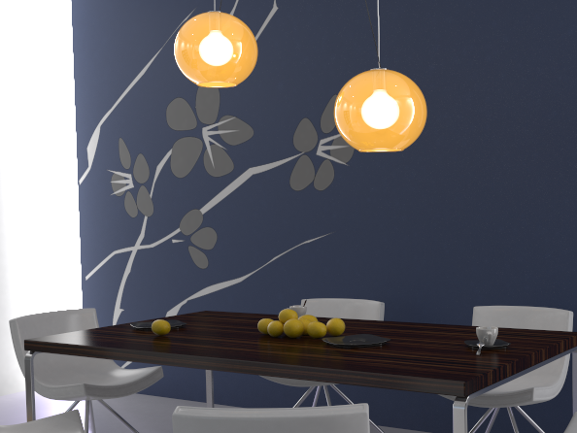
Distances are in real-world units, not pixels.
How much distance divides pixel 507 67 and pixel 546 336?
5.93ft

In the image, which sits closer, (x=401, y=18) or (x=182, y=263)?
(x=401, y=18)

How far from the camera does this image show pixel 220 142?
19.1 feet

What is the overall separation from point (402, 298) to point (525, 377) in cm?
114

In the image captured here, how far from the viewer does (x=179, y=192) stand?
19.9 ft

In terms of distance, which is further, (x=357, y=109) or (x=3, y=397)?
(x=3, y=397)

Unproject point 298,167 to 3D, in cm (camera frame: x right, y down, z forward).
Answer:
(7, -31, 544)

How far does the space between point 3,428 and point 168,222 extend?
2834mm

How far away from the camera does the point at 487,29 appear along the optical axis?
466cm

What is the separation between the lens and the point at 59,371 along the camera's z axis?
4473 mm

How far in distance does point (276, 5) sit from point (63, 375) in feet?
8.57

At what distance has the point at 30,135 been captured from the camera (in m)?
6.72

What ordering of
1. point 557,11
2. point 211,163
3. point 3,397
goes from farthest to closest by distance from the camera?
point 3,397 → point 211,163 → point 557,11

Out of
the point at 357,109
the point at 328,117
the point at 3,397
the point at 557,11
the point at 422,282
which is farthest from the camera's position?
the point at 3,397

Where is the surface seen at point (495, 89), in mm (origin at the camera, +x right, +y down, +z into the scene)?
(1126, -689, 4632)

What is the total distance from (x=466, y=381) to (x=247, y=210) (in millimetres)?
3315

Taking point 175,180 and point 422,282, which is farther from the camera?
point 175,180

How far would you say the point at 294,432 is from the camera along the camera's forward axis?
2.10 m

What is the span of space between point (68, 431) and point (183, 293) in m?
2.72

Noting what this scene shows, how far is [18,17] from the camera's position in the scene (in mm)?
6661

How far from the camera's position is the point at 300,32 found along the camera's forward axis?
17.7 feet

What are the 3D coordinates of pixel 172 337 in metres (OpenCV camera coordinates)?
(-0.48, 0.51, 3.65)

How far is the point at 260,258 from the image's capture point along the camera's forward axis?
5.64m
